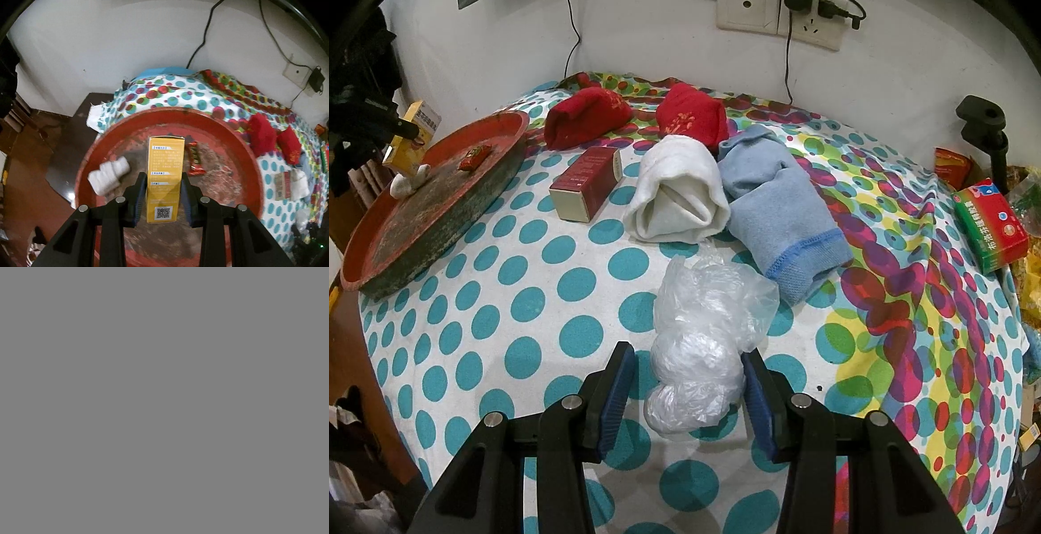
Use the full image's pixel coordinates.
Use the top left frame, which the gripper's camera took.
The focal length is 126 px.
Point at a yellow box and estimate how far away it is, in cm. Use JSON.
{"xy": [165, 170], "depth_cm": 10.7}
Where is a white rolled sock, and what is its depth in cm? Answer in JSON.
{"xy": [108, 178], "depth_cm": 17.6}
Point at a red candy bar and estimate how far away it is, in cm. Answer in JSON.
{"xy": [194, 159], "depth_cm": 20.4}
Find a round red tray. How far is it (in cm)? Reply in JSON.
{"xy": [242, 143], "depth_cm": 19.2}
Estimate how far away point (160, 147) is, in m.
0.107
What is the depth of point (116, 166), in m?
0.191
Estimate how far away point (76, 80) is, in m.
0.492
